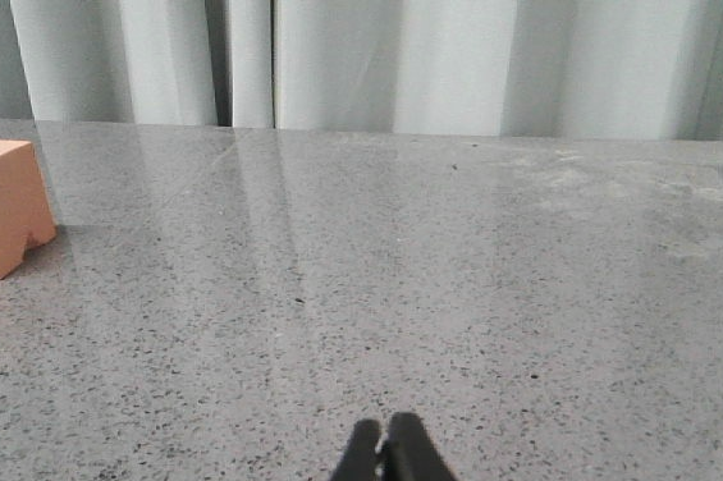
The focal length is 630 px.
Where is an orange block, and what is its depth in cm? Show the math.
Location: (12, 206)
Endpoints: (17, 141), (17, 266)
Size in pixels = 266 - 141 = 125 px
Actual size ≈ 7.0 cm
Depth = focal length · actual size / size in pixels = 630 · 7.0 / 125 = 35.3 cm
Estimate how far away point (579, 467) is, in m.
0.22
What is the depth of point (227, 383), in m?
0.26
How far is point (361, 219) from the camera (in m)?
0.43
